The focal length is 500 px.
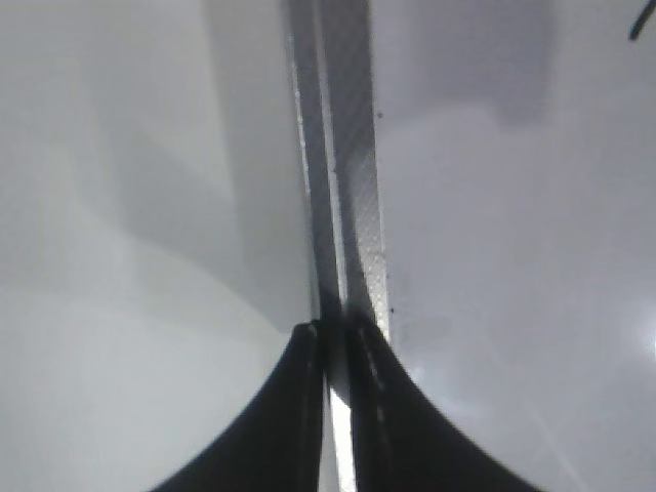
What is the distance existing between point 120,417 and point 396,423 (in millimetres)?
99

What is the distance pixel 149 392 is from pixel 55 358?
0.086 feet

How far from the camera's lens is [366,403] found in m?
0.083

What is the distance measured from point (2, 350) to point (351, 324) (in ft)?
0.321

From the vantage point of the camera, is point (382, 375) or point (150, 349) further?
point (150, 349)

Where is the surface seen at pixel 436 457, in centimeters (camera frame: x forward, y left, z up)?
(6.9, -1.4, -3.1)

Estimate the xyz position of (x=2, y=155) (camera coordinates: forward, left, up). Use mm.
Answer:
(121, 79, 18)

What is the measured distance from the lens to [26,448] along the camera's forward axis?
14.5cm

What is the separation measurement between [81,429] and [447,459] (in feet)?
0.385

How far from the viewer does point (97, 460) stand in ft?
0.482

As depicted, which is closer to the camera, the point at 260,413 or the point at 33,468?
the point at 260,413

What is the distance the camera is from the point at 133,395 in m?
0.142

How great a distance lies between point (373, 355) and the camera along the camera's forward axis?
9.8cm

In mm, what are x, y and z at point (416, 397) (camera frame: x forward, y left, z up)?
(86, -15, -28)

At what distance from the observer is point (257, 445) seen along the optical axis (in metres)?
0.071

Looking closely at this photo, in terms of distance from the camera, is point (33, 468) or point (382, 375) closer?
point (382, 375)

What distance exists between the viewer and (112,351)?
13.9cm

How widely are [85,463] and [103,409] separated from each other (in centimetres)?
1.9

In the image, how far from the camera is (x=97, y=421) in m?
0.143

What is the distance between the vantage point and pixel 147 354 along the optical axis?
140 mm
